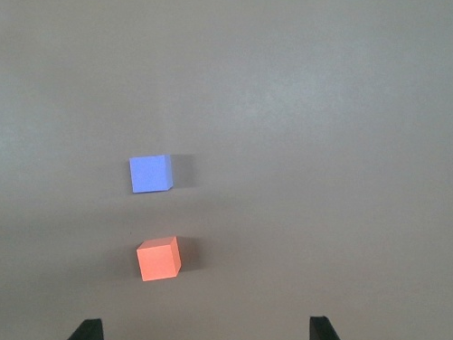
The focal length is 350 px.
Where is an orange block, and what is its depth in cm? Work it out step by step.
Position in the image: (158, 255)
Opposite edges: (139, 262), (179, 255)
Size in the image = √((179 - 139)² + (262 - 255)²) = 41 px
Physical size ≈ 7.2 cm
Distance from the camera = focal length × physical size / size in the image = 350 × 7.2 / 41 = 61.5 cm
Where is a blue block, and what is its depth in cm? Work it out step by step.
Position in the image: (150, 171)
Opposite edges: (131, 175), (171, 172)
Size in the image = √((171 - 131)² + (175 - 172)²) = 40 px
Physical size ≈ 6.7 cm
Distance from the camera = focal length × physical size / size in the image = 350 × 6.7 / 40 = 58.6 cm
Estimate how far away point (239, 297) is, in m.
0.70
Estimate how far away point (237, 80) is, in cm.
63.0
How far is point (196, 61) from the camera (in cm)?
62.6
